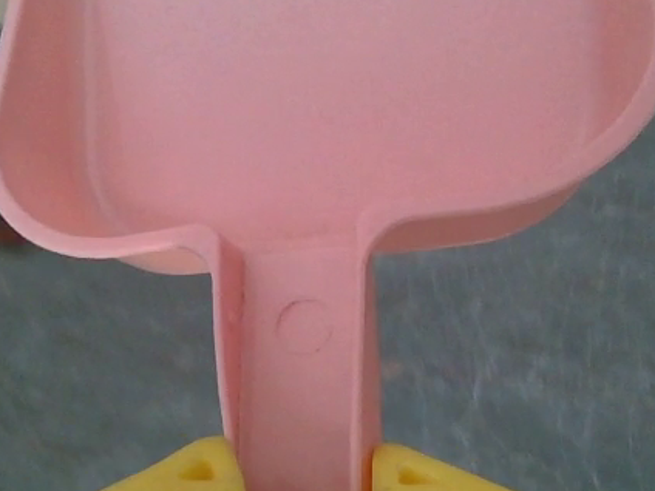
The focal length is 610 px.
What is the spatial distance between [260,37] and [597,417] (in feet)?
1.079

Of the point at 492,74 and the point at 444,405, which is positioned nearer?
the point at 492,74

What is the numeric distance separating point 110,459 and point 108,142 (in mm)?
347

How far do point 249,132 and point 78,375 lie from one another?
0.401m

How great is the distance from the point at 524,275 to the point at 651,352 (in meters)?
0.096

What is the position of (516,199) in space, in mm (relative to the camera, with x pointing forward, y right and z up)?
(95, 30, 7)

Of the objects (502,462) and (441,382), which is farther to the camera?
(441,382)

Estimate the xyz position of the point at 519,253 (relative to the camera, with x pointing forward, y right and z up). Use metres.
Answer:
(0.455, 0.144, -0.006)

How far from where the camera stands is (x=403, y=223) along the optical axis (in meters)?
0.097

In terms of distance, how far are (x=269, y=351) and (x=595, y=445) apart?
0.331 m

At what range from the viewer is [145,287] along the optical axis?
0.517 metres

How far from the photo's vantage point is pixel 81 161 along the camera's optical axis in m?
0.147

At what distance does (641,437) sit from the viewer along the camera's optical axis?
0.361m

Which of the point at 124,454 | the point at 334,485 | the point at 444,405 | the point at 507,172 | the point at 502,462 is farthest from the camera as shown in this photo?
the point at 124,454

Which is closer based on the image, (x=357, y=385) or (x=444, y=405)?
(x=357, y=385)

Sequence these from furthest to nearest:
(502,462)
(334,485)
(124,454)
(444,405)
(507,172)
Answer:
(124,454), (444,405), (502,462), (507,172), (334,485)

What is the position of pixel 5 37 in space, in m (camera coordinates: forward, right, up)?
(0.135, -0.073, 0.047)

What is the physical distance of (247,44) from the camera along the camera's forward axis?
0.150 m

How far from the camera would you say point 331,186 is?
5.42 inches

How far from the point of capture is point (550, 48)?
0.137m

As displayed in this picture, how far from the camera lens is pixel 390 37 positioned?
0.476 feet

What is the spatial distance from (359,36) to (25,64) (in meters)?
0.078

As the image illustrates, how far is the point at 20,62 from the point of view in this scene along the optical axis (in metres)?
0.136
